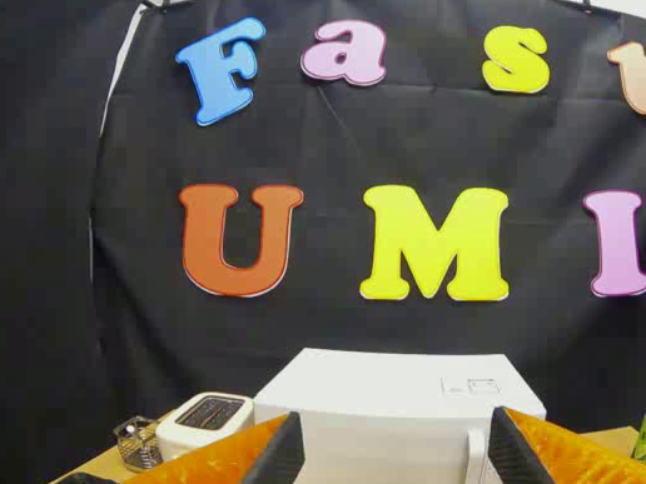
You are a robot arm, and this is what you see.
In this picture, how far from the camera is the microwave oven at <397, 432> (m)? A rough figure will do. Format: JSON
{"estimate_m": 0.45}
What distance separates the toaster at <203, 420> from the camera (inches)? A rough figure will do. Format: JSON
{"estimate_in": 23}
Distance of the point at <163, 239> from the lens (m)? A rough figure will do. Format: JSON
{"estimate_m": 0.94}
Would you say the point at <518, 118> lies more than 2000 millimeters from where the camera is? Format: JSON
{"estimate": false}
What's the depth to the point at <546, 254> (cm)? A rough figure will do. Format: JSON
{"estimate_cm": 80}
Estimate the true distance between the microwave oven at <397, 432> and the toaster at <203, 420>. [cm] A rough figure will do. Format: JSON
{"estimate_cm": 32}
